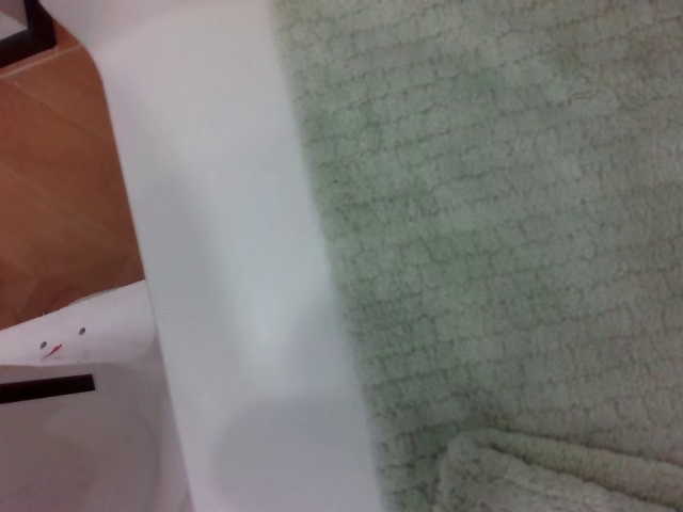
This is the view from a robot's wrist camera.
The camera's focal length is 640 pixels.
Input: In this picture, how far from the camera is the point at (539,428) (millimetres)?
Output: Approximately 202 millimetres.
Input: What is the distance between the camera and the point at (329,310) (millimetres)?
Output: Maybe 222 millimetres.
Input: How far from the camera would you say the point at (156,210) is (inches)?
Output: It's about 9.7 inches away.
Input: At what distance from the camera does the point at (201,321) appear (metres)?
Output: Its depth is about 0.237 metres.
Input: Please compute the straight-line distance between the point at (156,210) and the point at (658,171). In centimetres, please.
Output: roughly 17.6 centimetres
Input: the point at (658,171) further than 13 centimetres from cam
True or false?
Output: true
